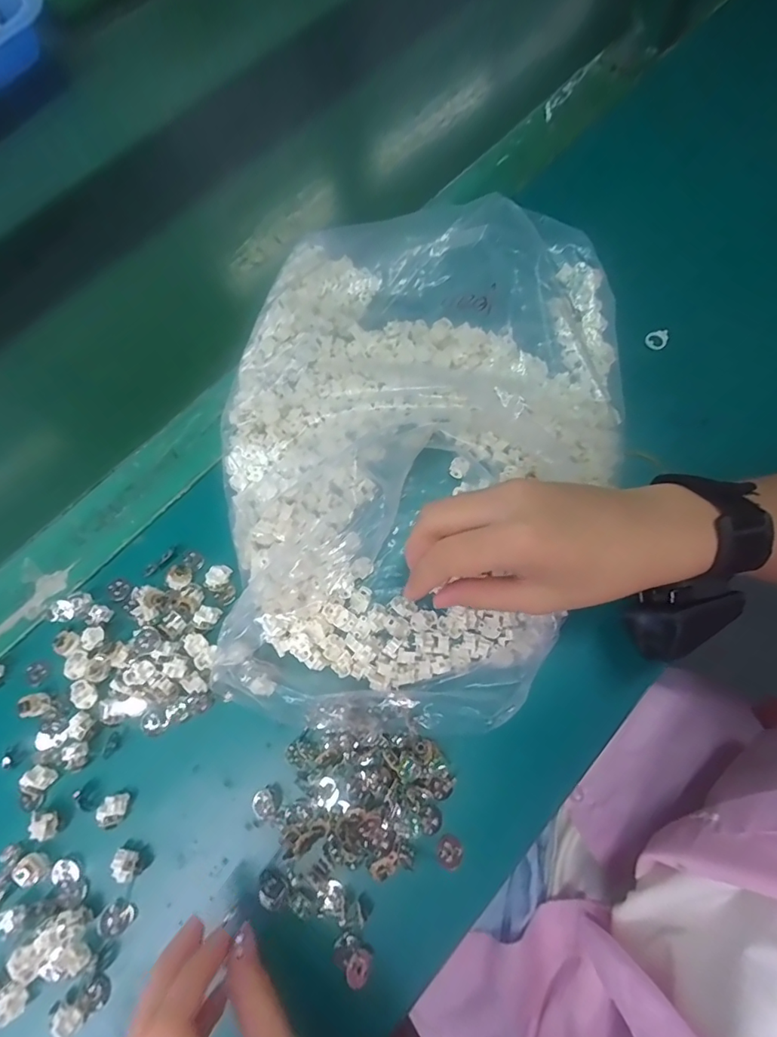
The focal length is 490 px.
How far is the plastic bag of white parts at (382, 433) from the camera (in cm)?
31.4
